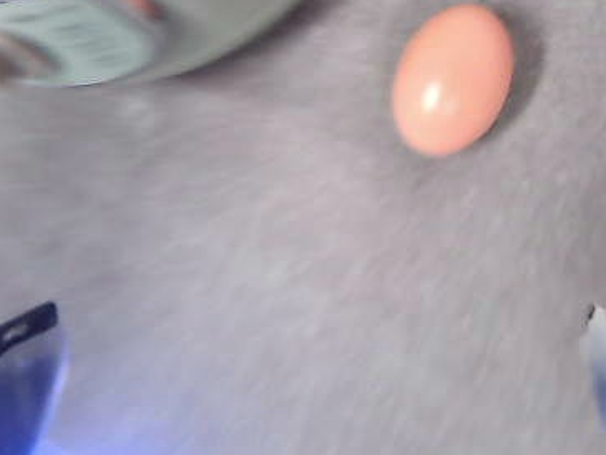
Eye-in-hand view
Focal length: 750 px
**Question:** Quick one: depth of the point at <600, 60>?
1. 288 mm 2. 602 mm 3. 1257 mm
**Answer:** 1. 288 mm

**Question:** camera distance: the point at <510, 178> less than the point at <20, 259>?
1. No 2. Yes
**Answer:** 2. Yes

**Question:** Please report the distance between the lens and the point at <268, 215>.
1. 327 mm 2. 168 mm
**Answer:** 1. 327 mm

**Question:** Tell me by how much the point at <239, 281> is farther from the camera than the point at <472, 17>.
1. 73 mm 2. 50 mm
**Answer:** 2. 50 mm

**Question:** Tell me the distance between the camera and the point at <505, 220>.
1. 503 mm 2. 292 mm
**Answer:** 2. 292 mm

**Question:** Please give distance of the point at <268, 215> from the point at <505, 220>.
1. 188 mm 2. 101 mm 3. 54 mm
**Answer:** 2. 101 mm

